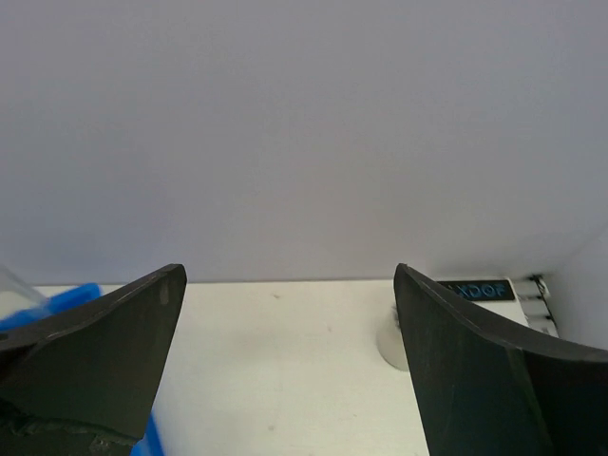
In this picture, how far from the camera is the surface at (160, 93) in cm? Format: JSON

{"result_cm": 28}

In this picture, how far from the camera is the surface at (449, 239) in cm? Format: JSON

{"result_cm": 45}

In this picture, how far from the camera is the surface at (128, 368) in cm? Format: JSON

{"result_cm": 10}

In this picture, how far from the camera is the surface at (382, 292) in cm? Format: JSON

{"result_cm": 50}

